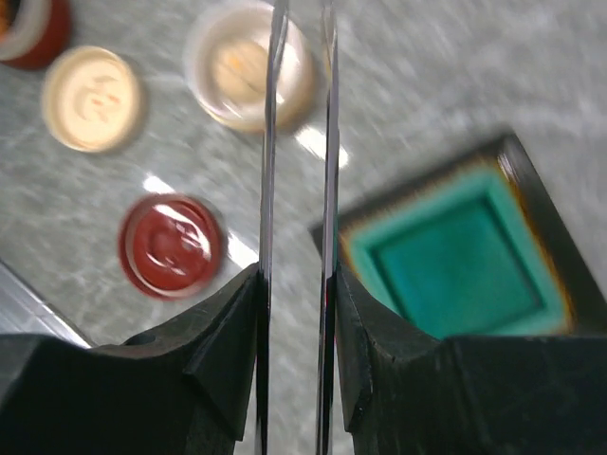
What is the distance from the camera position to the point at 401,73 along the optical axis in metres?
0.370

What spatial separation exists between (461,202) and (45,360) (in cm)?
35.7

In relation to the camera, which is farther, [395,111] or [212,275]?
[212,275]

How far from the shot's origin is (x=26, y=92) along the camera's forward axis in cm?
45.2

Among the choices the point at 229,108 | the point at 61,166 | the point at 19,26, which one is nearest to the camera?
the point at 229,108

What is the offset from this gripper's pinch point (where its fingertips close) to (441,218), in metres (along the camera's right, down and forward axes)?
(0.129, -0.025, 0.203)

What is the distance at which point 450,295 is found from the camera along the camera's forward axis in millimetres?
352

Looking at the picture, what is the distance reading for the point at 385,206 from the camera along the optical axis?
356 millimetres

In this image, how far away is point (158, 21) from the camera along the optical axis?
1.375 feet

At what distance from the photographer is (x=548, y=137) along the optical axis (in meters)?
0.345

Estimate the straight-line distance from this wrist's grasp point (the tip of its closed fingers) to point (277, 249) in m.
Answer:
0.246

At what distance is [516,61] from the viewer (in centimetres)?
35.0

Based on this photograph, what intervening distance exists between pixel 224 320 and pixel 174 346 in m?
0.023

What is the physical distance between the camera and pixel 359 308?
0.317 ft

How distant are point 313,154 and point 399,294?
6.51 inches

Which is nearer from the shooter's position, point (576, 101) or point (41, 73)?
point (576, 101)

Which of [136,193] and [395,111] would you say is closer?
[395,111]

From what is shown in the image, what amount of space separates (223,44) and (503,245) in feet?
1.081

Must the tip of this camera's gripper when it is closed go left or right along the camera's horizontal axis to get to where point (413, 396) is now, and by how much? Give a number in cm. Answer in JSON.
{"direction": "right", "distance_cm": 1.8}

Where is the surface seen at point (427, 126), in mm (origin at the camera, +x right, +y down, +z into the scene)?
(115, -97, 366)

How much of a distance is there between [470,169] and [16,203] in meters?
0.523

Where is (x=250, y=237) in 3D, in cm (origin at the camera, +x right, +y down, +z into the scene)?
(-6.4, 1.3, 39.9)

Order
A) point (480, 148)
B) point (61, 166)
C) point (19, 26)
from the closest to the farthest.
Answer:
1. point (480, 148)
2. point (19, 26)
3. point (61, 166)

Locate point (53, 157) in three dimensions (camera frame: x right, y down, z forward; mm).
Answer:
(-310, -82, 445)

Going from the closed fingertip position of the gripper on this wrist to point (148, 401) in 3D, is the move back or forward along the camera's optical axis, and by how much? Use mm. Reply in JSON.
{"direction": "back", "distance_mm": 95}

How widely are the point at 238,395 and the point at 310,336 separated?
29.4cm

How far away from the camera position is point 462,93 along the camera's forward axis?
359mm
